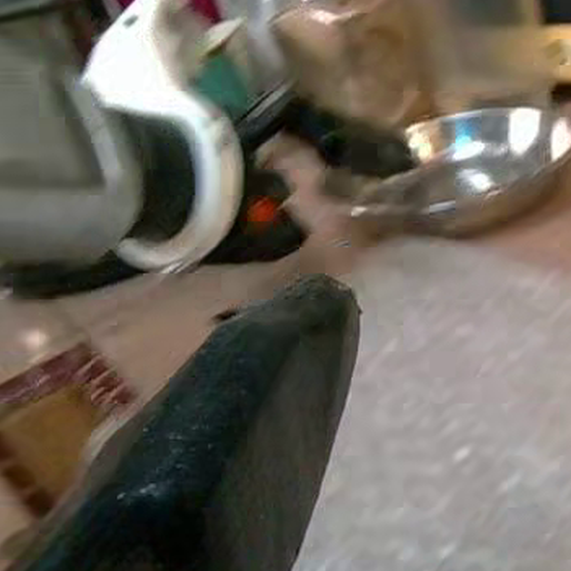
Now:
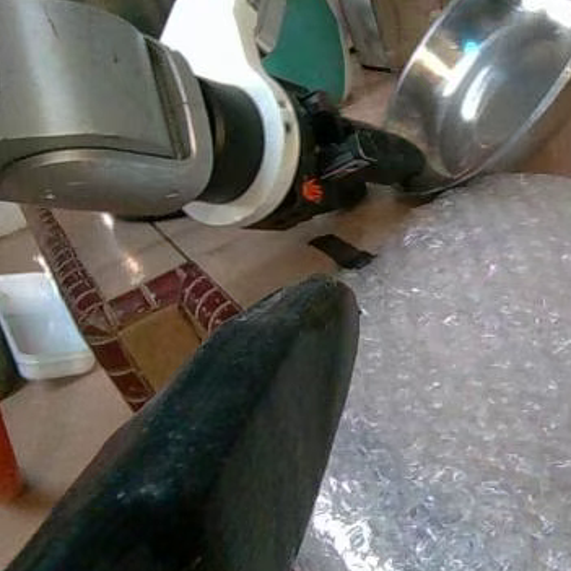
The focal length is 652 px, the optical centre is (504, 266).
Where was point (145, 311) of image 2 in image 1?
[31, 398]
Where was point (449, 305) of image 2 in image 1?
hidden
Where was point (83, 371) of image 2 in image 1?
out of view
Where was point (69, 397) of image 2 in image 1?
out of view
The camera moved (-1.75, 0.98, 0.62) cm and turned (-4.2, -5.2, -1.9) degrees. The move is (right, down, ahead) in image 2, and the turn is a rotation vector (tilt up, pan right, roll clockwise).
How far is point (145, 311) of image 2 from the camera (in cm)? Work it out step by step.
Match in image 1: (31, 398)
Lens distortion: small
Corrected for the turn = (31, 398) rotated by (4.2, 5.2, 1.9) degrees = (117, 329)
Parallax in x = 117 − 145 = -28 px
Pixels from centre = 117 − 504 = -387 px
Depth = (focal length × move right − pixels from centre × move ahead) ÷ parallax = (652 × (-1.75) − (-387) × 0.62) ÷ (-28) = (-1141 − (-239.94)) ÷ (-28) = -901.06 ÷ (-28) = 32.2 cm
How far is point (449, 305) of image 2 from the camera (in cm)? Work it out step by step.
Match in image 1: hidden, so can't triangulate
Depth ≈ 23.9 cm
